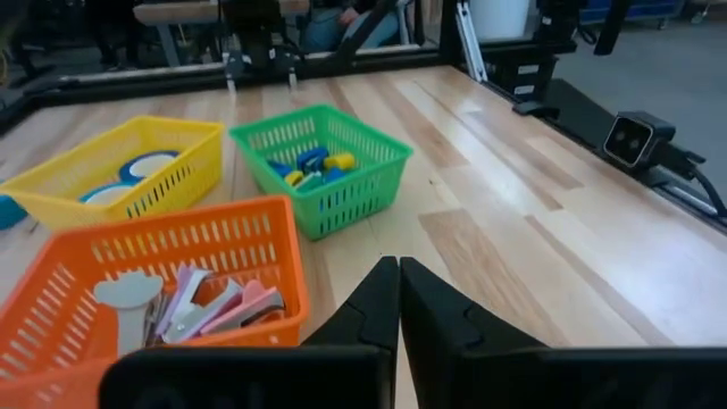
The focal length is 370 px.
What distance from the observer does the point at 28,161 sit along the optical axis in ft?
1.45

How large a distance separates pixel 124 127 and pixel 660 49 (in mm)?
5024

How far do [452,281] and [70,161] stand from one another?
34.9 cm

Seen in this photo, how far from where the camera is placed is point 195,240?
0.842ft

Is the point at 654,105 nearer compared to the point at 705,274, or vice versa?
the point at 705,274

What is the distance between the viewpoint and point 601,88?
293.7 centimetres

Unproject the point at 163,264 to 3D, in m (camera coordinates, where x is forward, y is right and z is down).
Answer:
(0.258, -0.143, 0.039)

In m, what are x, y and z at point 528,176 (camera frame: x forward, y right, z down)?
(0.380, 0.169, -0.033)

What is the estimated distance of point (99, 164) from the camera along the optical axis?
0.35m

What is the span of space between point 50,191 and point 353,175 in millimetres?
264

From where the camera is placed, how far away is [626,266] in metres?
0.27

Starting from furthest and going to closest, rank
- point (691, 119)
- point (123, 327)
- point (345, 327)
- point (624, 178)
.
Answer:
point (691, 119)
point (624, 178)
point (123, 327)
point (345, 327)

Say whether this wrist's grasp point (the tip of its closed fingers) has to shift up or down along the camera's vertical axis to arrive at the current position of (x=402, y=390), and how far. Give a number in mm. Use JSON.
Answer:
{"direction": "down", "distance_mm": 82}

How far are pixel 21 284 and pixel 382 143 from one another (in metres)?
0.27

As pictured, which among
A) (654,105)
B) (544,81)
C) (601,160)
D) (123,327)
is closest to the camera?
(123,327)

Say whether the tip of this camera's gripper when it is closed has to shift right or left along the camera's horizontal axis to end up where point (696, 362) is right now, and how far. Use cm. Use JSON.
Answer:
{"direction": "right", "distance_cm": 2.2}

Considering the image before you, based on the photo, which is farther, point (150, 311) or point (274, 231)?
point (274, 231)

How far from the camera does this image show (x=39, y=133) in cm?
51.0

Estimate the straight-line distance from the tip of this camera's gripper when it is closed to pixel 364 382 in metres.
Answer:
0.07

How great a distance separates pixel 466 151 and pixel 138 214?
1.097 ft

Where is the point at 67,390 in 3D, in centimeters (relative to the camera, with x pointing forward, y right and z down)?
(16.3, -13.3, 8.1)

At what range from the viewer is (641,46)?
12.919 ft

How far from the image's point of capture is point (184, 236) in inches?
9.98

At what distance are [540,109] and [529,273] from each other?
32.4cm

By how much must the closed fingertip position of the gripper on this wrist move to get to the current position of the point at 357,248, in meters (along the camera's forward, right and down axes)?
(0.188, -0.017, 0.013)

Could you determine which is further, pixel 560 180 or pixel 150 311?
pixel 560 180

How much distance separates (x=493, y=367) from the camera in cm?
4.6
